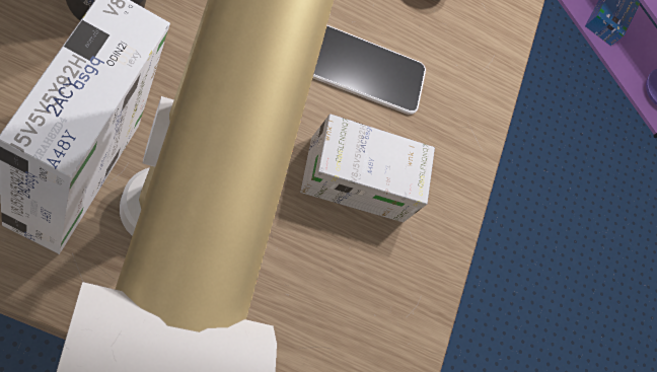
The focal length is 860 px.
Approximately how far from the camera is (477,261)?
6.535 feet

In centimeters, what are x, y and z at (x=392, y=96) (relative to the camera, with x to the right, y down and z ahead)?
(7.9, -11.0, 105.2)

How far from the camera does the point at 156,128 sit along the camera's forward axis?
70.8 centimetres

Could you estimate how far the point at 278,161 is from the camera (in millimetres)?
302

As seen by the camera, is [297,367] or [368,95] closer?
[297,367]

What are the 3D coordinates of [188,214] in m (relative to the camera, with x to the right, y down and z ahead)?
(-0.046, 0.009, 0.283)

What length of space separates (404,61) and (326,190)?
0.730ft

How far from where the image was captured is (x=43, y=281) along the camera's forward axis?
0.855 metres

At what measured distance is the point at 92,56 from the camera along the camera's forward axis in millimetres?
711

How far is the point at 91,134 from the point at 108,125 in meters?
0.032

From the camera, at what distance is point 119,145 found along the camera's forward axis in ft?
2.831

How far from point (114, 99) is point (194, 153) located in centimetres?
43.8

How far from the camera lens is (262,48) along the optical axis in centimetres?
30.3

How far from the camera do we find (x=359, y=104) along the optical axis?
1.043 metres

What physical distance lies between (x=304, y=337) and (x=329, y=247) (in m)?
0.106

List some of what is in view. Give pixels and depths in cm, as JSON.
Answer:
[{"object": "box", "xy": [368, 169], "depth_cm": 93.7}, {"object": "phone", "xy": [370, 71], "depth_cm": 105.4}]
